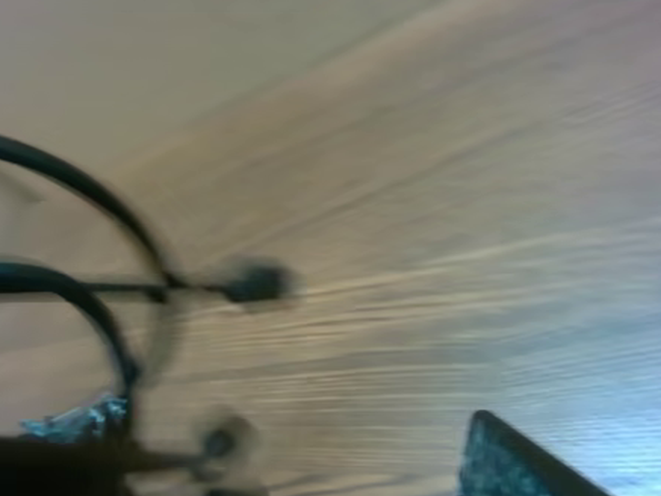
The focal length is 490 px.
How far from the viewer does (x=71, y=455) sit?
70mm

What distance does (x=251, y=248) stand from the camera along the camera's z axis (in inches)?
21.39

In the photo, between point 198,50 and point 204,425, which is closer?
point 204,425

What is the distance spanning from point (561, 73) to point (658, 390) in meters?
0.29

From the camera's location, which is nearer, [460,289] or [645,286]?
[645,286]

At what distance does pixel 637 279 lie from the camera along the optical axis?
0.32 metres

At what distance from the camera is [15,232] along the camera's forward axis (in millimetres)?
1010

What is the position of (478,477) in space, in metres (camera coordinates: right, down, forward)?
(0.026, 0.040, 0.086)

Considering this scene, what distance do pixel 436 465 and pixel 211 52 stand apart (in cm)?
61.6

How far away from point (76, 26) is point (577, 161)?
2.211ft

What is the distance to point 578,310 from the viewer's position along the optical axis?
1.075 feet

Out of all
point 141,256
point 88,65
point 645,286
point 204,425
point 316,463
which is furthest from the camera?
point 88,65

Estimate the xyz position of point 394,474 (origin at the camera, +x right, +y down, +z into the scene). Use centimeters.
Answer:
(4.3, 15.3, 33.2)

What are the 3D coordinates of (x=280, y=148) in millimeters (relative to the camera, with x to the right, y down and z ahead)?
(-64, -126, 622)

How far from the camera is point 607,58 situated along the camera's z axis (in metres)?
0.43

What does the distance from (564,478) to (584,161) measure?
0.37m

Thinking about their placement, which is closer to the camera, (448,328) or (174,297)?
(448,328)

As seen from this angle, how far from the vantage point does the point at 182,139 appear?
795mm

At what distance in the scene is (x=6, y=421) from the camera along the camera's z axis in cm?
63.2

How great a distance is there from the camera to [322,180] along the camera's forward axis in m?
0.54

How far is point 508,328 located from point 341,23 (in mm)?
475

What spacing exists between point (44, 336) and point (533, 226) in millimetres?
674

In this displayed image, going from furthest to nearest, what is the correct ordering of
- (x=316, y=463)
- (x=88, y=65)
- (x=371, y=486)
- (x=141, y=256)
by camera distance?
(x=88, y=65), (x=141, y=256), (x=316, y=463), (x=371, y=486)
